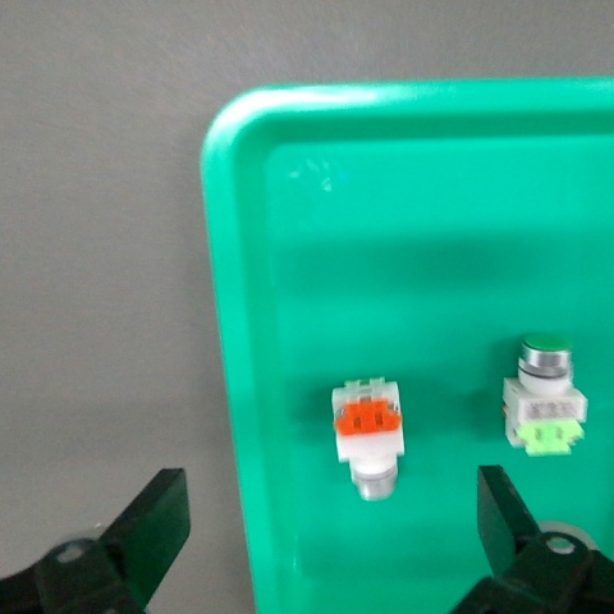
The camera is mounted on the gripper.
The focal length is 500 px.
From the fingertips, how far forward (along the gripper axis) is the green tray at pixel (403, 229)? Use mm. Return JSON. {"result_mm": 110}
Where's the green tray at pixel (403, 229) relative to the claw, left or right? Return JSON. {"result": "right"}
